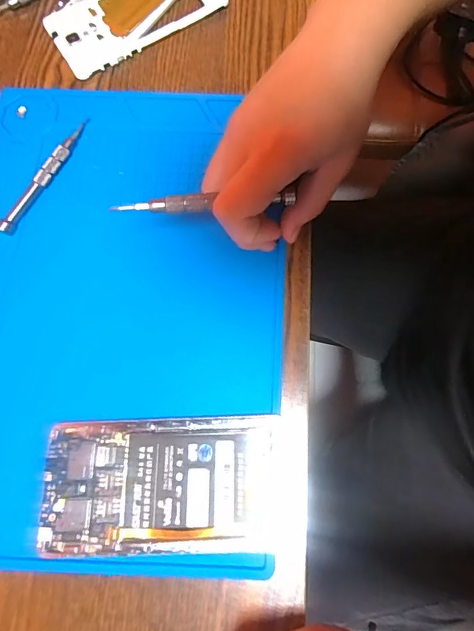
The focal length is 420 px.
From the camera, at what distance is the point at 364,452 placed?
52.0cm

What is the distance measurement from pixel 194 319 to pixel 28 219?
0.446 feet

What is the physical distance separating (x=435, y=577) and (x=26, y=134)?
558 mm

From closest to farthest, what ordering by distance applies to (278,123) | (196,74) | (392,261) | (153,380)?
(278,123)
(153,380)
(196,74)
(392,261)

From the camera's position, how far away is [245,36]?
32.6 cm

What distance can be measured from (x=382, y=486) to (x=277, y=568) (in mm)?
278

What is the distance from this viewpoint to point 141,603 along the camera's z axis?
0.271 m

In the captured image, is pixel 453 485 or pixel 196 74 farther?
pixel 453 485

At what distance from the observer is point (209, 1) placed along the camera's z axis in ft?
1.065

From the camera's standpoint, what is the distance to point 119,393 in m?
0.292

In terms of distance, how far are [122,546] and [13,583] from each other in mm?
66

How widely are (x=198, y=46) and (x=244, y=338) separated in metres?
0.244

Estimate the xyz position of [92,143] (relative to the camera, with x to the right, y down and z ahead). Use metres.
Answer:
(-0.107, -0.134, 0.318)

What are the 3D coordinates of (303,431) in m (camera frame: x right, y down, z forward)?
(0.044, 0.067, 0.269)

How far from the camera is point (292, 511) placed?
0.863 feet

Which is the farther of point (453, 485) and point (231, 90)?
point (453, 485)

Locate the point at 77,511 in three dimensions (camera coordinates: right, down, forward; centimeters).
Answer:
(-8.6, 10.6, 27.1)

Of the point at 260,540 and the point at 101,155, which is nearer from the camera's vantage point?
the point at 260,540

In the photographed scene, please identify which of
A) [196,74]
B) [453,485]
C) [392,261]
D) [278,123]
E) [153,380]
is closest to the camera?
[278,123]

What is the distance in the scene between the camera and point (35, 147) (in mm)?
323

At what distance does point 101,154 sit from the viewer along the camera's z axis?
12.46 inches

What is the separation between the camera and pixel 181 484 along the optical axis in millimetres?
270

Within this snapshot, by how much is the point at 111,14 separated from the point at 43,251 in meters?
0.208
